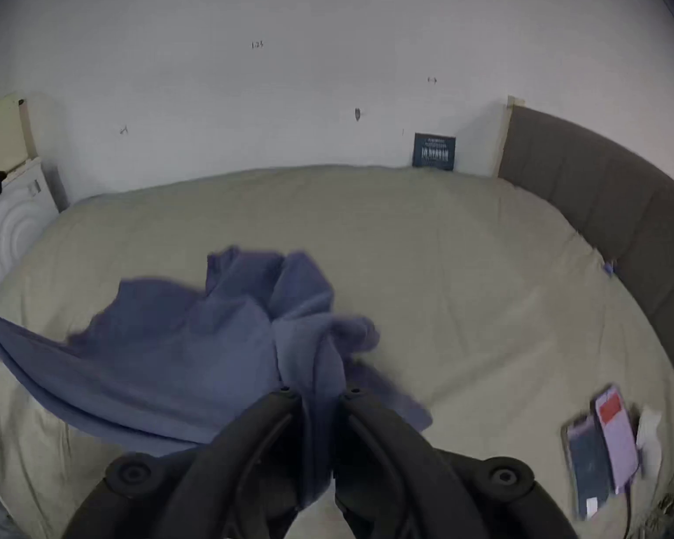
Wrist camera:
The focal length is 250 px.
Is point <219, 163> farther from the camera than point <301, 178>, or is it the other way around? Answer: point <219, 163>
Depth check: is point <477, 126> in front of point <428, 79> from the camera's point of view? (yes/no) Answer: no
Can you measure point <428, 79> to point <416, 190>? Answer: approx. 50.8 centimetres
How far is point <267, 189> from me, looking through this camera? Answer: approx. 60.6 centimetres
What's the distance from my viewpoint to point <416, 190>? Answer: approx. 59.1 centimetres
